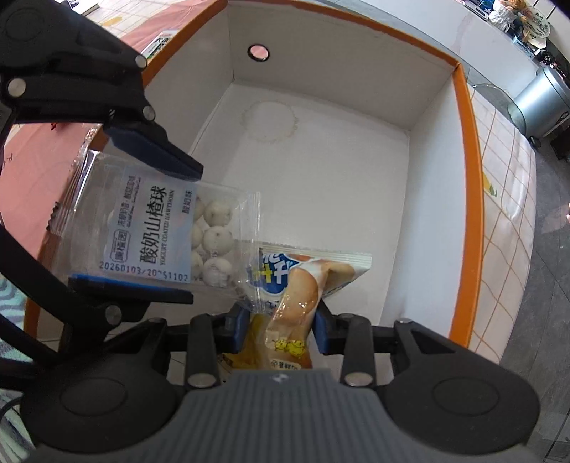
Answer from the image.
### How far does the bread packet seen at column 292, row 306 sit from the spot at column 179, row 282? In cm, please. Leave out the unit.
5.9

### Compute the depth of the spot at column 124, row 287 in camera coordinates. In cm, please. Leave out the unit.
9.7

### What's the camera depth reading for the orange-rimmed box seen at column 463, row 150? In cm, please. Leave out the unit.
14.3

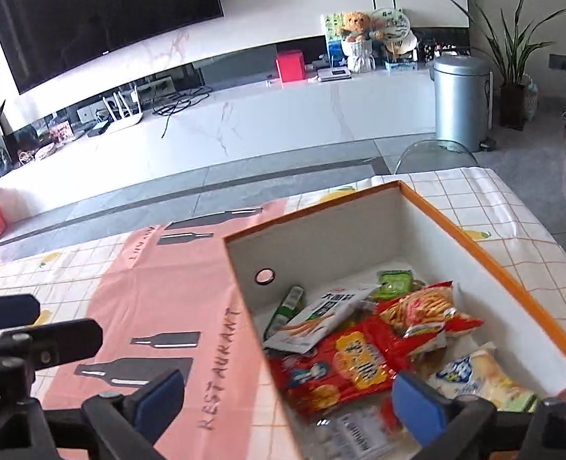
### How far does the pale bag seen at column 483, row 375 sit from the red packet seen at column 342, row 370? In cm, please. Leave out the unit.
12.6

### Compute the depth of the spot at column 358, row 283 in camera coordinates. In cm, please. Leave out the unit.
47.0

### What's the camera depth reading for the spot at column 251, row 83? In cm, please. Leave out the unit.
186.0

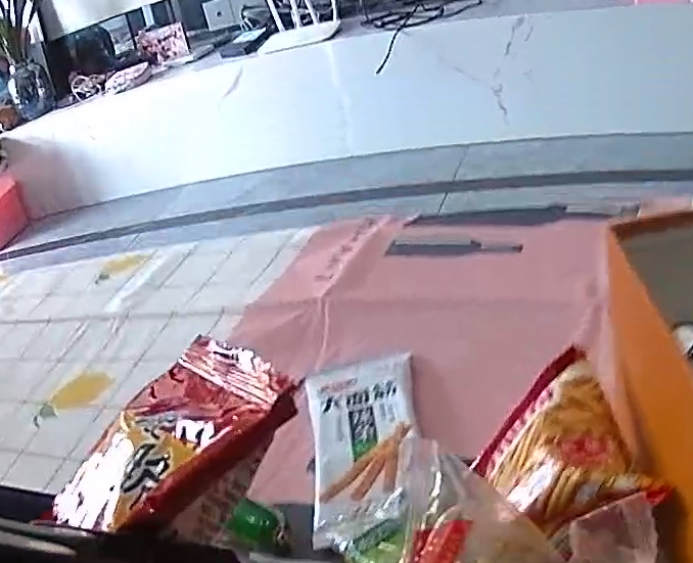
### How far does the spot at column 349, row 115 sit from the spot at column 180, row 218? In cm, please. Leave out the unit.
47.6

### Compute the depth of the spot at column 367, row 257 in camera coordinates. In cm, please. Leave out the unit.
56.1

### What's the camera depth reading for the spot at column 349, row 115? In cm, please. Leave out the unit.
182.7

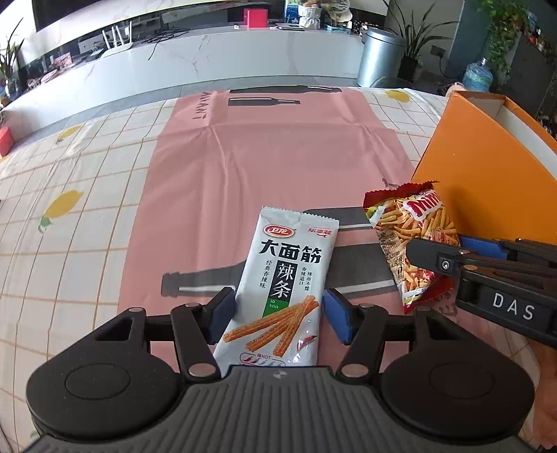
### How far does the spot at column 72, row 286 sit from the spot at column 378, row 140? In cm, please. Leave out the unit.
35.7

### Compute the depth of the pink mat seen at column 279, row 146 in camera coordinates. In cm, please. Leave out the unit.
26.7

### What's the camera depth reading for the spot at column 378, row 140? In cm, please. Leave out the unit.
28.9

